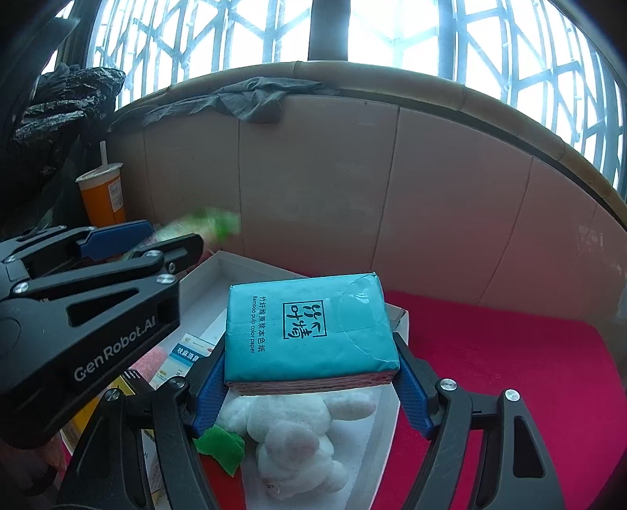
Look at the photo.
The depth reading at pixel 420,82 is 8.2 inches.
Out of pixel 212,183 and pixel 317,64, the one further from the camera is pixel 212,183.
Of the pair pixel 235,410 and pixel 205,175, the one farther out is pixel 205,175.
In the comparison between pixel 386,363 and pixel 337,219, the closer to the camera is pixel 386,363.
